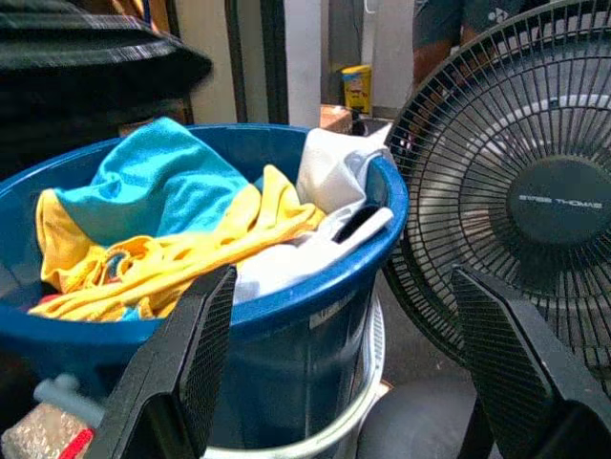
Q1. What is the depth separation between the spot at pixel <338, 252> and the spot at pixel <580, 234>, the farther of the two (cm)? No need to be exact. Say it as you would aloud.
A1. Eleven centimetres

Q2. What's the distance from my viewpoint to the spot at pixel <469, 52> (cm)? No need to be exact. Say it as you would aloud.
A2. Thirty-six centimetres

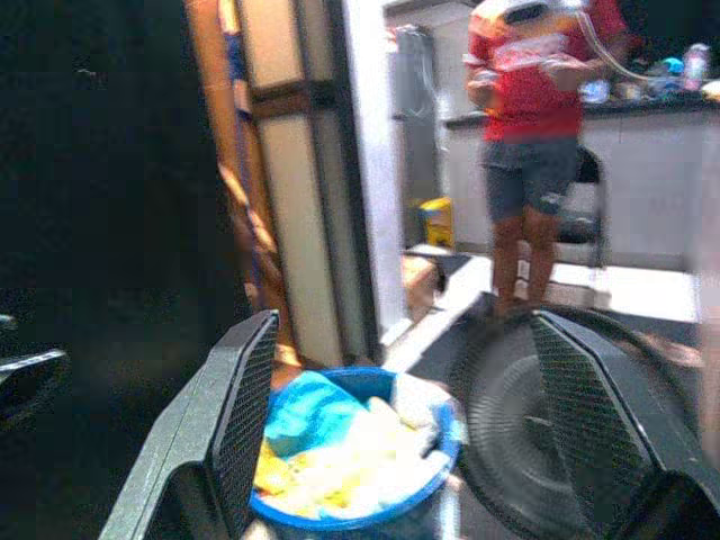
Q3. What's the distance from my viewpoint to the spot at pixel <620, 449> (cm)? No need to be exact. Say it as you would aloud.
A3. Seven centimetres

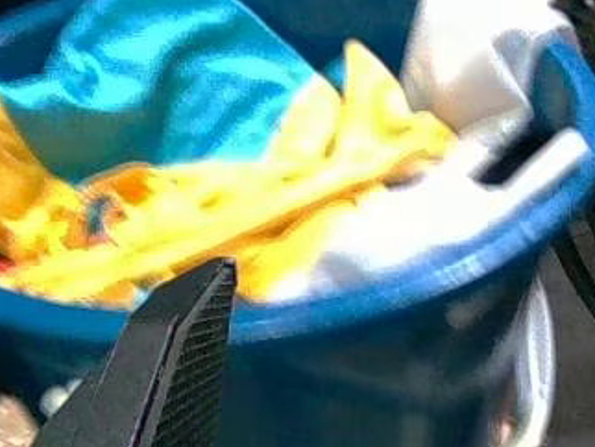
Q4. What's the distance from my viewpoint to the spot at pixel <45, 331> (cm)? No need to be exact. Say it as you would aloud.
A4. Twenty-one centimetres

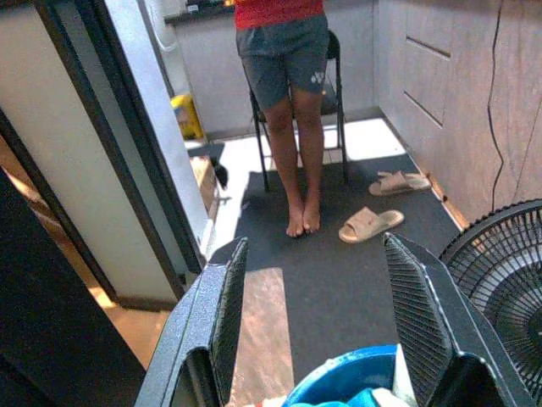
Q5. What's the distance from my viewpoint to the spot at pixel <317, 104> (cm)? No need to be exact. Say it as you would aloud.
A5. One hundred thirty-three centimetres

